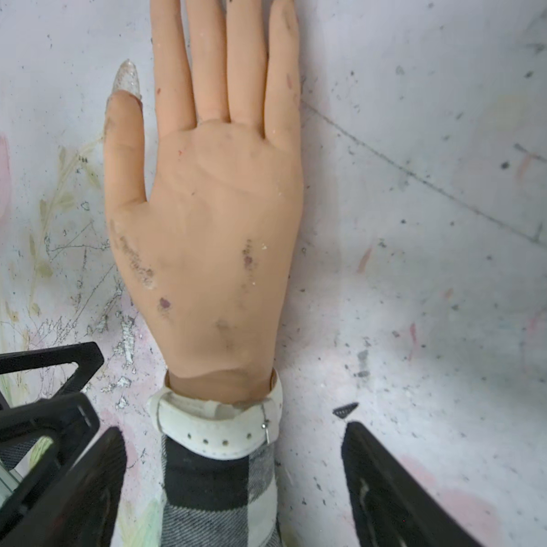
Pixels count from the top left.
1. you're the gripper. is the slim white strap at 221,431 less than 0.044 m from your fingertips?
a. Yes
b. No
a. Yes
